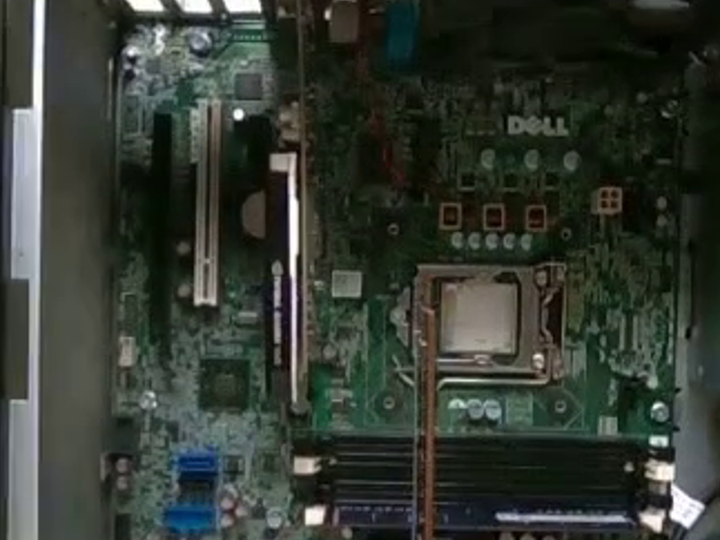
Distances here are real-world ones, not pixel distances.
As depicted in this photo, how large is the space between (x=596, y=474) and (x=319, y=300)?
14.1 centimetres

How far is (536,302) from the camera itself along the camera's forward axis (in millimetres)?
380

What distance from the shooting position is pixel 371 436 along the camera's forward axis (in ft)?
1.236

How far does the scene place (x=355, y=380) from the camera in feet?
1.257

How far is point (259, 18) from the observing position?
1.265 feet

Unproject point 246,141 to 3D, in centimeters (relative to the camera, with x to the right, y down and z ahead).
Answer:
(-4.9, -5.4, 38.1)

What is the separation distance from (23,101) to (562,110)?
0.773ft

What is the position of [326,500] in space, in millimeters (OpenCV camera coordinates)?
(-14, 97, 366)

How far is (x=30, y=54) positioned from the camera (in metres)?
0.234

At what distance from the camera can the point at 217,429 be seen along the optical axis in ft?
1.254

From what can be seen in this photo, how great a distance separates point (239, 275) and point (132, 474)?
0.323 feet

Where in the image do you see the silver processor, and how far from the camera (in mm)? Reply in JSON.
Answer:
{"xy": [484, 320], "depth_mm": 379}

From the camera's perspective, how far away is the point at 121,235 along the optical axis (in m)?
0.384

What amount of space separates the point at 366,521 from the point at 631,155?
0.194 metres

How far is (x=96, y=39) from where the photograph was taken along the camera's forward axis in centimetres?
35.5

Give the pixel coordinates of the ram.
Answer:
[424, 451]
